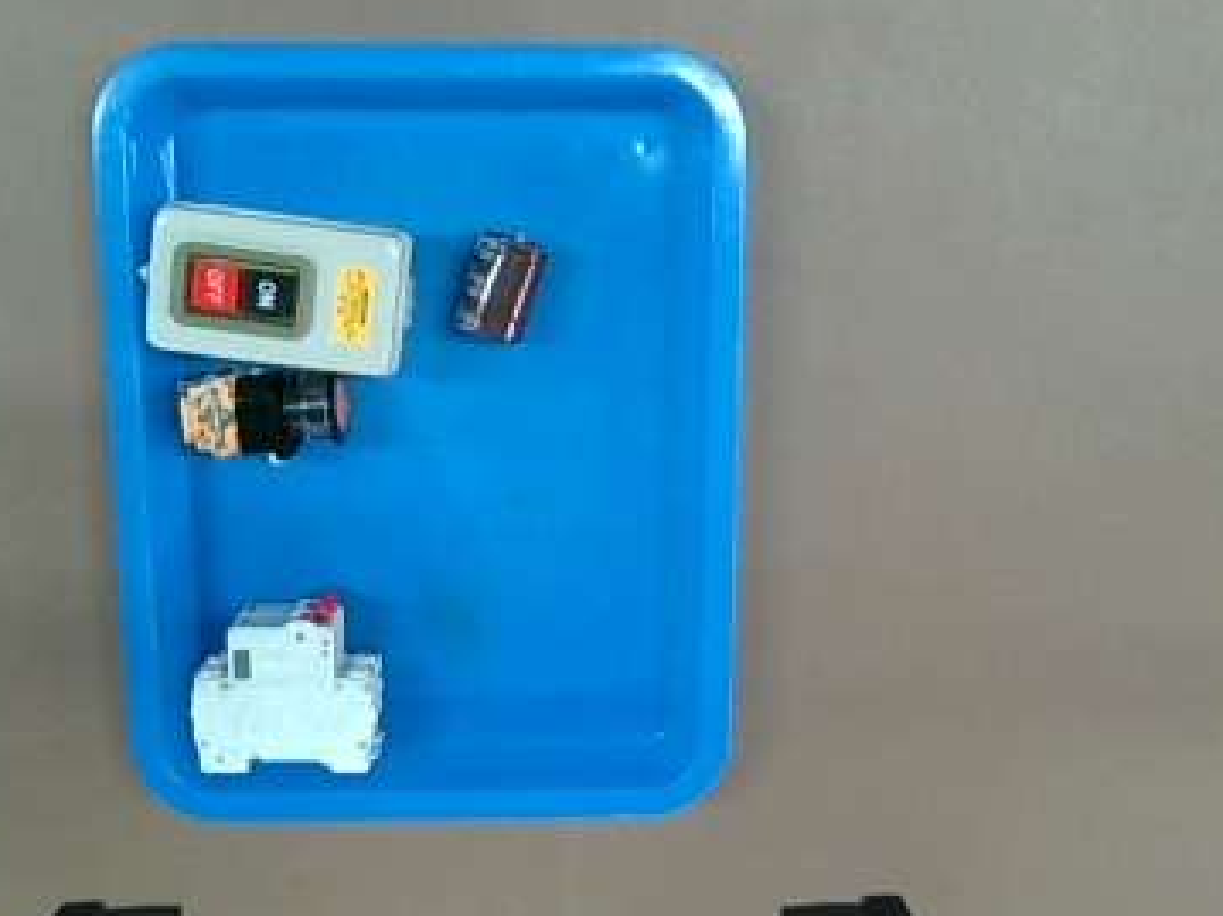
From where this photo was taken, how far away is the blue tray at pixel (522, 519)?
From where the picture was taken, the blue tray at pixel (522, 519) is about 593 mm away.

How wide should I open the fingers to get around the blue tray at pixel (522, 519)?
The span of the blue tray at pixel (522, 519) from edge to edge is 262 mm.

